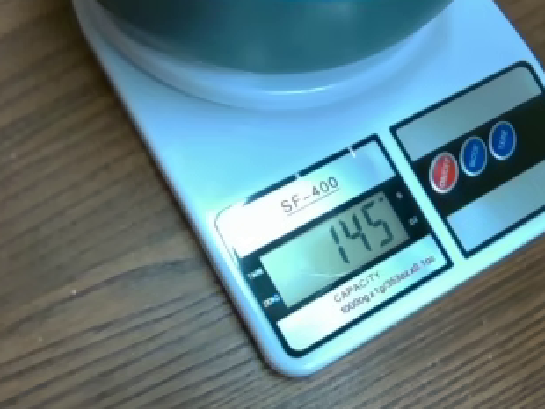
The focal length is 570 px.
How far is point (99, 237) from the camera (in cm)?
20.8
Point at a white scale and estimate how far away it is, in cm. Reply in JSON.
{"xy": [364, 174], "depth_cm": 20.6}
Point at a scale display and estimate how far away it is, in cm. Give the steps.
Location: (345, 243)
Opposite edges: (274, 282), (396, 215)
Apparent size = √((396 - 274)² + (282 - 215)²) = 139 px
True size ≈ 5.0 cm
Depth = focal length × true size / apparent size = 570 × 5.0 / 139 = 20.5 cm
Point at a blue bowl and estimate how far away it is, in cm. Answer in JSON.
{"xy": [217, 21], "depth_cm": 14.2}
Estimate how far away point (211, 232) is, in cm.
19.5
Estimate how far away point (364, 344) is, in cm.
19.6
